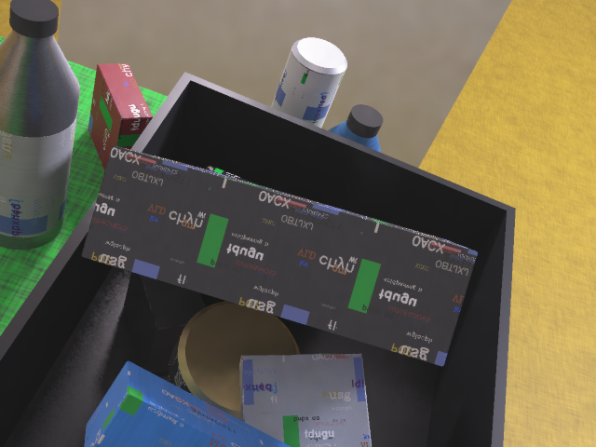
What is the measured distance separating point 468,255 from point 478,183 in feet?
5.38

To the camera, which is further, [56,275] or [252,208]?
[56,275]

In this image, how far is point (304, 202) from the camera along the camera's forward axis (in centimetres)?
41.8

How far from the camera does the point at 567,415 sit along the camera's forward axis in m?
1.55

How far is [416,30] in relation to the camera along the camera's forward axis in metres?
1.03

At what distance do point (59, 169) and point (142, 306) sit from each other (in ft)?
0.40

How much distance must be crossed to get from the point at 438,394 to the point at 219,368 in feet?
0.71

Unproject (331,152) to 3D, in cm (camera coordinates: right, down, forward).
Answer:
(2.8, -6.0, 64.7)

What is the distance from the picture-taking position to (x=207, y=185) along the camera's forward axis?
0.42 meters

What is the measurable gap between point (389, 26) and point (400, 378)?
561mm

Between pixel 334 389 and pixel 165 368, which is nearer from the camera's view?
pixel 334 389

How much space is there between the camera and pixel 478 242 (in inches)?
26.45

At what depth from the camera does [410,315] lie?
41.4 centimetres

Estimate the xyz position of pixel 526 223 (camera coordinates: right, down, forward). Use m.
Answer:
(0.580, -0.001, 1.951)

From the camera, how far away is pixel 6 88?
51.2cm

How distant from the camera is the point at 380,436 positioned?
0.59 metres

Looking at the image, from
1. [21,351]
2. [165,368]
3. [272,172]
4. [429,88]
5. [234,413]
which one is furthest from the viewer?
[429,88]
